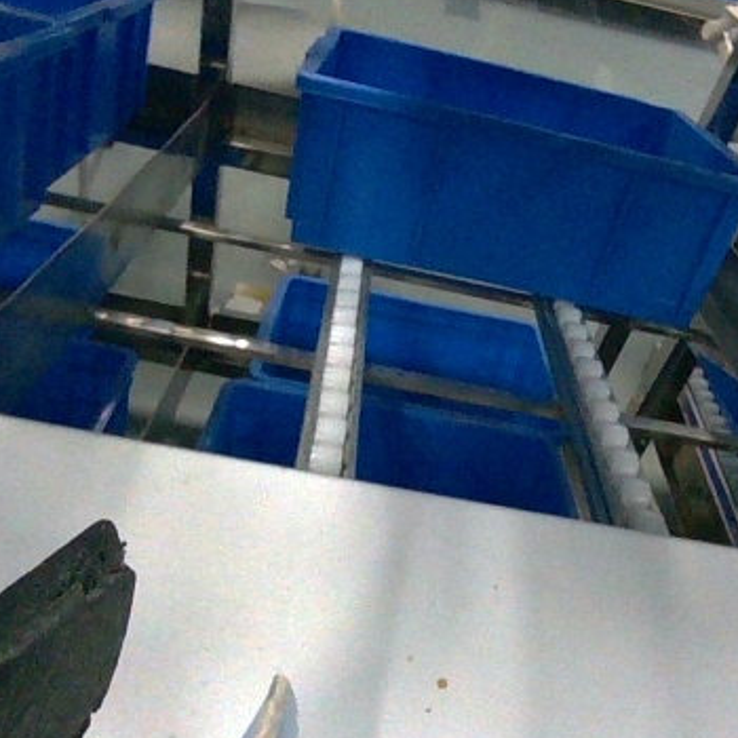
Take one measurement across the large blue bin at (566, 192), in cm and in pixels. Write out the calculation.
Real size ≈ 44.2 cm
Edges: (297, 130), (735, 231)
Size in the image = √((735 − 297)² + (231 − 130)²) = 449 px
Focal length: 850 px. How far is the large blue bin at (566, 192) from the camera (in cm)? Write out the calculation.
Depth = focal length × real size / size in the image = 850 × 44.2 / 449 = 83.7 cm
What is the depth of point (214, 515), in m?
0.43
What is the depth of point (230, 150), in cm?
111.7
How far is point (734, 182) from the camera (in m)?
0.81
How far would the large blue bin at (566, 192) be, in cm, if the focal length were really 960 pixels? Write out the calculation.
Depth = focal length × real size / size in the image = 960 × 44.2 / 449 = 94.5 cm
